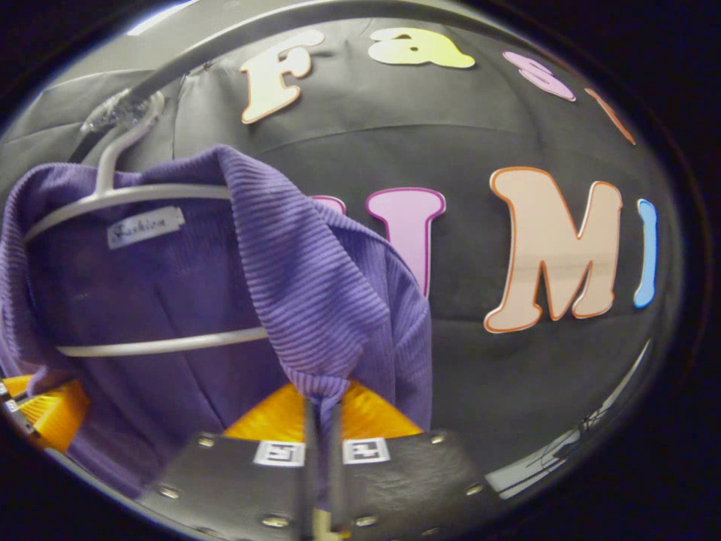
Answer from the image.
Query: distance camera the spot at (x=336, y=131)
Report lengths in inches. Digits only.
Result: 15.0
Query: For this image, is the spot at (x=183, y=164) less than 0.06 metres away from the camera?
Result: No.
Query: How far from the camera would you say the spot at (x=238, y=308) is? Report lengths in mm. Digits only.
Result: 128
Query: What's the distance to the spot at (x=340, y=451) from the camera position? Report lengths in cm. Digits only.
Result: 6.0
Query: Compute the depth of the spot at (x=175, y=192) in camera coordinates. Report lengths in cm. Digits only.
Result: 8.5
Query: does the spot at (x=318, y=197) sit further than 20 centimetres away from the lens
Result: Yes.
